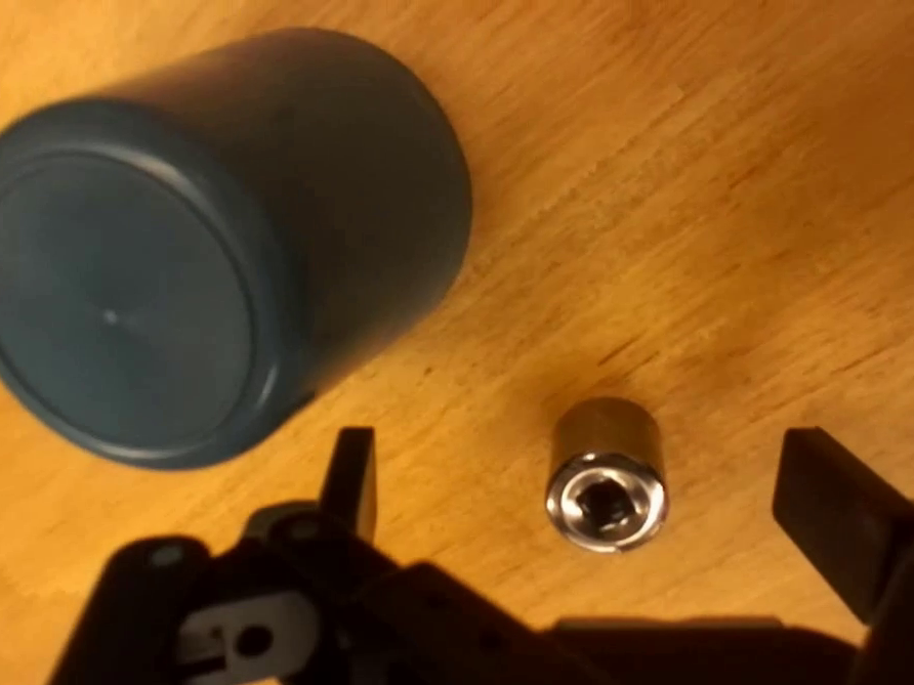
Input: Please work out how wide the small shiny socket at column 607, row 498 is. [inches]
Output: 0.9 inches
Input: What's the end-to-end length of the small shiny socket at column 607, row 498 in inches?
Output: 1.5 inches
